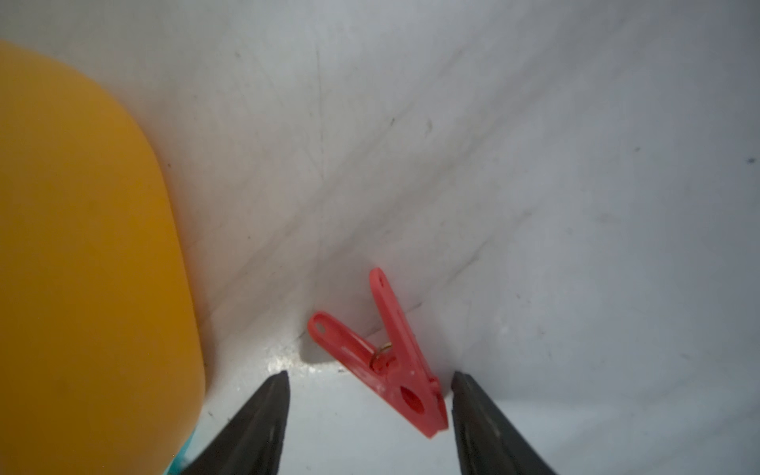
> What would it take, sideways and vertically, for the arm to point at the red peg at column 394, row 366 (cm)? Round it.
Right: 1 centimetre and up: 1 centimetre.
